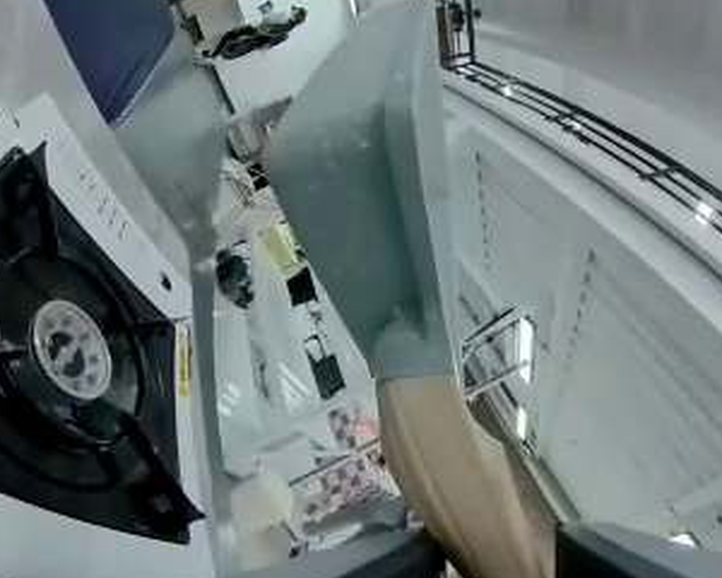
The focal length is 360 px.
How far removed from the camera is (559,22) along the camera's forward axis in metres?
4.451

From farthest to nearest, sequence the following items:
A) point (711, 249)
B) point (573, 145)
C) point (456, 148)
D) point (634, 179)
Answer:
1. point (456, 148)
2. point (573, 145)
3. point (634, 179)
4. point (711, 249)

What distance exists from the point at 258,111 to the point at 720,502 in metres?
7.037

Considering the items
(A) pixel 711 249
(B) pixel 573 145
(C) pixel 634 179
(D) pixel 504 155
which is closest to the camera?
(A) pixel 711 249

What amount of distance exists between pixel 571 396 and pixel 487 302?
253.2 cm

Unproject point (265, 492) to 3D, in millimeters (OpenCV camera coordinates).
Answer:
(-493, 910, 1605)

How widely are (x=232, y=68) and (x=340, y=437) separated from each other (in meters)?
5.150

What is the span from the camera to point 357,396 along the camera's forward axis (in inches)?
62.50

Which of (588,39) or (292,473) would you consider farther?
(588,39)

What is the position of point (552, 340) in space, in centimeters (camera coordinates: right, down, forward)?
(178.5, 46.6, 308.8)

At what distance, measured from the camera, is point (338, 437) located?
2.110 metres

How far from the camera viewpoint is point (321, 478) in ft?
6.428

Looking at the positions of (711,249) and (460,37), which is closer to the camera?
(711,249)

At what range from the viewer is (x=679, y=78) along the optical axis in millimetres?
2797

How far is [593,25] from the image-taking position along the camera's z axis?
3.888 metres

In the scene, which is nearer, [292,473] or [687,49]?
[292,473]

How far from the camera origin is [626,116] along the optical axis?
3.579 meters

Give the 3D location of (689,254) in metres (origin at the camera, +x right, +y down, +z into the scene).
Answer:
(1.629, -0.254, 1.361)

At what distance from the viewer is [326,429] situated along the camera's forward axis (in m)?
2.016

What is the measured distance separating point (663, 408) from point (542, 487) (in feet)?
12.039

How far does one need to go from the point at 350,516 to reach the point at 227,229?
237.8 cm

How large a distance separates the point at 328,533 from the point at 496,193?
130.35 inches

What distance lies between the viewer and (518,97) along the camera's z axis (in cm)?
369.2
